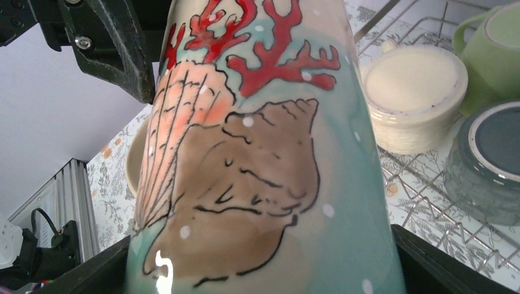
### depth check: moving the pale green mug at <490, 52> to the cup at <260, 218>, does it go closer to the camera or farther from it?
Closer.

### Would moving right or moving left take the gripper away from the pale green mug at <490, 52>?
Left.

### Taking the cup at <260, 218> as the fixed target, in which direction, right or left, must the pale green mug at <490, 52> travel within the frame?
Left.

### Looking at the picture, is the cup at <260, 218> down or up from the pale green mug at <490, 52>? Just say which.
Down.

